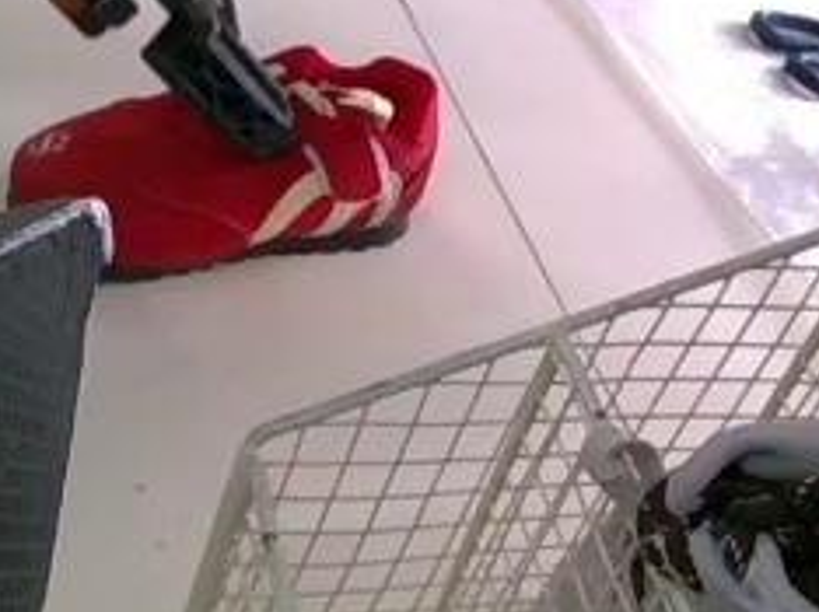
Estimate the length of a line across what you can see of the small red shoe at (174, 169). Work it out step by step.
Real size: about 16.3 cm
Edge pixels: (11, 192), (437, 133)
Size in the image = sqrt((437 - 11)^2 + (192 - 133)^2) = 430 px
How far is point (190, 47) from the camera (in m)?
0.457
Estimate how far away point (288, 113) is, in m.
0.491
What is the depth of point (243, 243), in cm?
48.3
